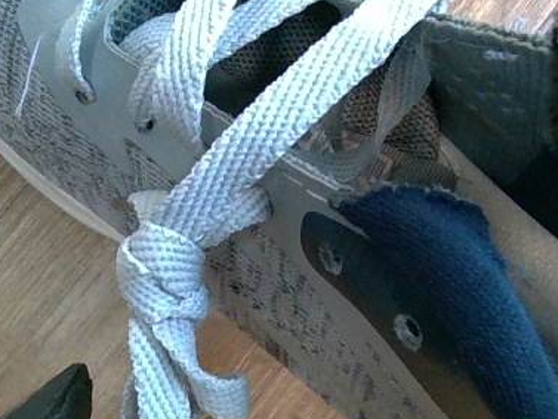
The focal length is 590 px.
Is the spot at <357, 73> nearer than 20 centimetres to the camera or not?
yes
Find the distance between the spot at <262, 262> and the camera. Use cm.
10.2 centimetres
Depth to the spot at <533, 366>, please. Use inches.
2.7 inches
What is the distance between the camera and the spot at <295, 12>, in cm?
9.8 centimetres
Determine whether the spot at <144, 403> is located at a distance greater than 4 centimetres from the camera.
yes
